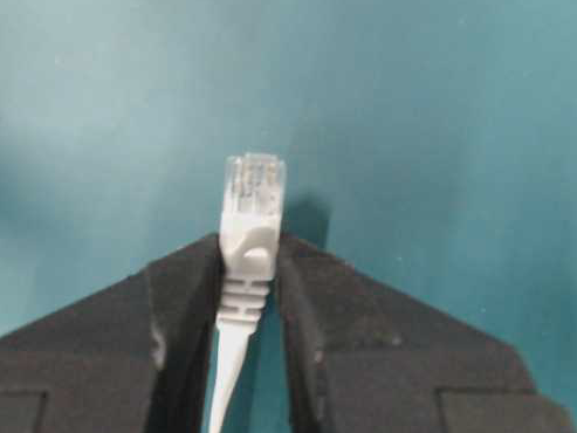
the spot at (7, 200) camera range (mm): 171
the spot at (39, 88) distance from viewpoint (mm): 176
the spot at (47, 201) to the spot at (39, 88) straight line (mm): 27
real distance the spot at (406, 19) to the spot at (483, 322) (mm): 68
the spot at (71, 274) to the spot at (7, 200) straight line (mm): 23
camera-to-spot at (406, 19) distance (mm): 169
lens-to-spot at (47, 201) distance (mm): 171
